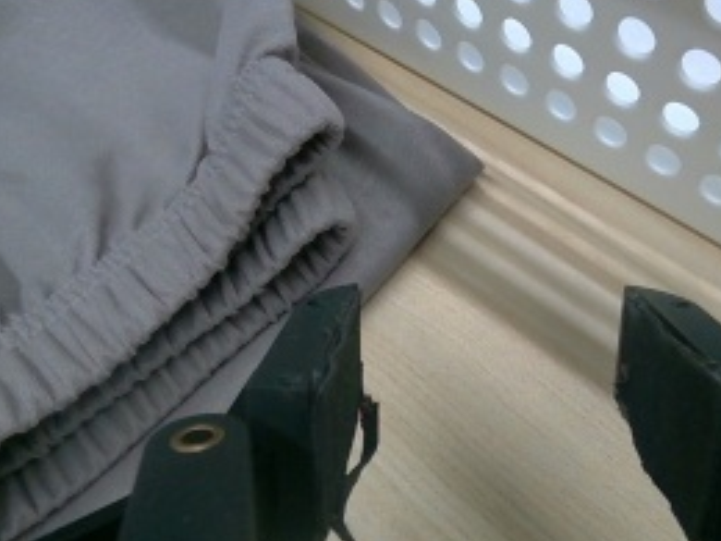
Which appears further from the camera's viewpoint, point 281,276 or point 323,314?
point 281,276

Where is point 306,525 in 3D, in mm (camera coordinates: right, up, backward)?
(-6, -30, -71)

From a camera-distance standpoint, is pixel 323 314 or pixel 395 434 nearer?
pixel 323 314

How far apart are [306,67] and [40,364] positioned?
0.347ft

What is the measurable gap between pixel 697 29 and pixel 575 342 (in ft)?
0.249

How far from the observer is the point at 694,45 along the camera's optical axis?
4.33 inches

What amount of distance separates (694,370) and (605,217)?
0.099 metres

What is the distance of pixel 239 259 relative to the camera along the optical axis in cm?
14.7

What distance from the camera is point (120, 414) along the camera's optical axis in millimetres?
149

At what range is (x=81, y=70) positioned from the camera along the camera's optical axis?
198 mm

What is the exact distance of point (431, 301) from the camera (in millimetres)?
160

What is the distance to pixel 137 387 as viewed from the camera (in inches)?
5.88

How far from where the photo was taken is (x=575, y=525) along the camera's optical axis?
129 millimetres

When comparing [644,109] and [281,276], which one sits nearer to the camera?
[644,109]

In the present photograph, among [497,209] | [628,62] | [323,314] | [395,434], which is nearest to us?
[323,314]

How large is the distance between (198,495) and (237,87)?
112mm

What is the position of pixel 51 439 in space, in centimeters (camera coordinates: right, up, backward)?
(-6.9, -3.8, -14.3)

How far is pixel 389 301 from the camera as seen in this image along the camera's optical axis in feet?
0.533

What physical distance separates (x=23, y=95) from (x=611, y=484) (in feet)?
0.654

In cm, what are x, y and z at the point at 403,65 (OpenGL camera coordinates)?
(1.4, 6.6, -19.6)

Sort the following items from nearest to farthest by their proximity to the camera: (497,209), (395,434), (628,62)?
(628,62)
(395,434)
(497,209)

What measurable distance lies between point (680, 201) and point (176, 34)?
15.6 centimetres

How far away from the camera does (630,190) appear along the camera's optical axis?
159 millimetres
